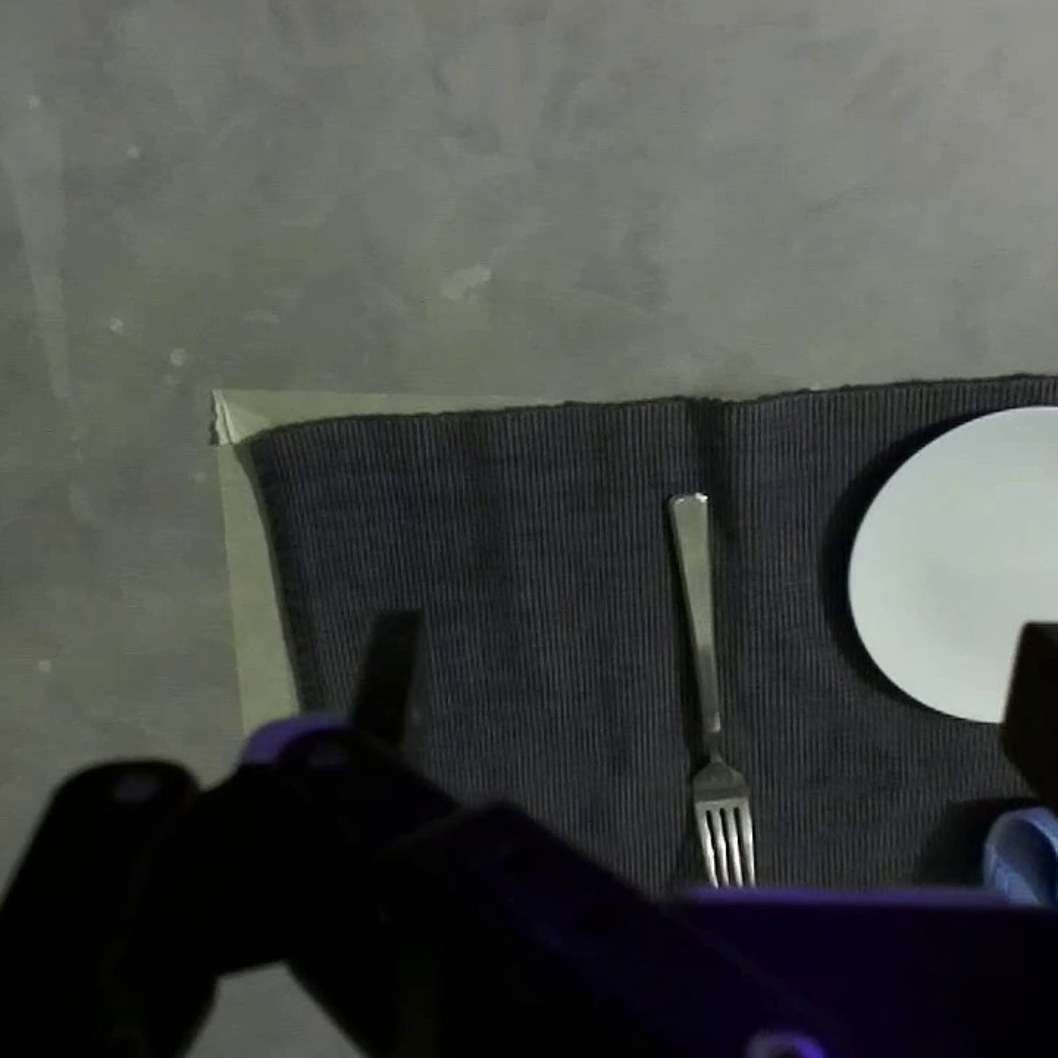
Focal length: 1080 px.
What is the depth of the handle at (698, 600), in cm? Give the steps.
Actual span ≈ 12.3 cm
Edge pixels: (687, 496), (716, 758)
Apparent span = √((716 − 687)² + (758 − 496)²) = 264 px
Distance from the camera = focal length × actual span / apparent span = 1080 × 12.3 / 264 = 50.3 cm
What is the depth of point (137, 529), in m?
0.49
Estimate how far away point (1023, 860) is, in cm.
46.5
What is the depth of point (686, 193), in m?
0.43
